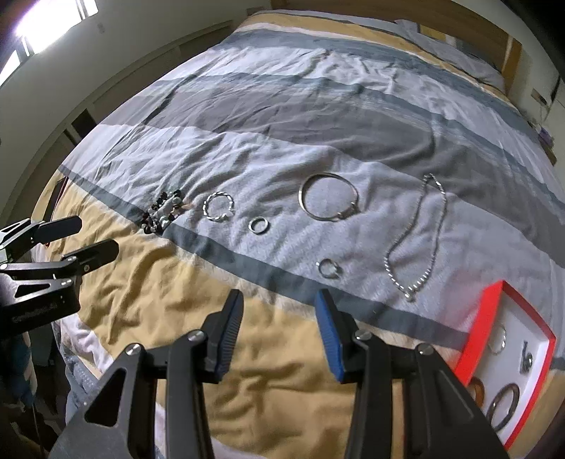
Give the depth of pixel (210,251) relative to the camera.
23.1 centimeters.
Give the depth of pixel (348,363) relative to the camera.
6.9 centimeters.
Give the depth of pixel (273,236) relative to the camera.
23.0 centimeters.
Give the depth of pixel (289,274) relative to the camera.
20.8 centimeters.
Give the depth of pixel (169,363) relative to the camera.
6.1 centimeters.
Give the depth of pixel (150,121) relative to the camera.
39.3 centimeters.
